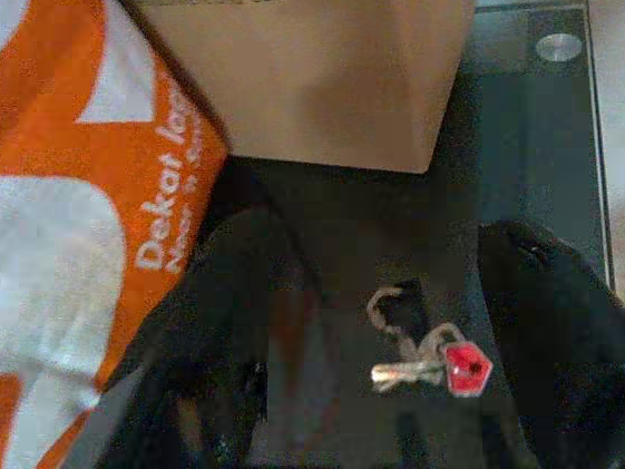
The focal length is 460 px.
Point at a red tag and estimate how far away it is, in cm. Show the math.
Pixel: (469, 368)
Opposite edges: (467, 342), (472, 397)
Size in the image = sqrt((472 - 467)^2 + (397 - 342)^2) = 55 px
Physical size: about 2.4 cm
Distance = focal length * physical size / size in the image = 460 * 2.4 / 55 = 20.1 cm
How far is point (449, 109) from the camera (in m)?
0.308
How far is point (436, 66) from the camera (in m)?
0.257
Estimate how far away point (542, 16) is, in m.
0.341
